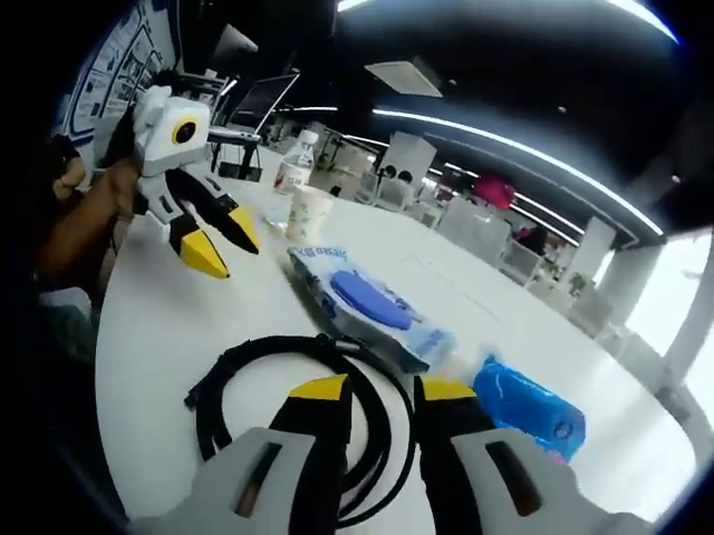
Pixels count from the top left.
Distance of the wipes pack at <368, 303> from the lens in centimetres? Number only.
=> 24.9
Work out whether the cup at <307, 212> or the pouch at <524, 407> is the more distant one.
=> cup
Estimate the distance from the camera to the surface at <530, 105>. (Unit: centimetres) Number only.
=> 202.9
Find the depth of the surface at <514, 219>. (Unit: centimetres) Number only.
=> 452.8
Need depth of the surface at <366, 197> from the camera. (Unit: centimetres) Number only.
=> 350.5
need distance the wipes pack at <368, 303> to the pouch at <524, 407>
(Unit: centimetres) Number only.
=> 18.4
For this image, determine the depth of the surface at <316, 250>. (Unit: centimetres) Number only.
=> 30.5
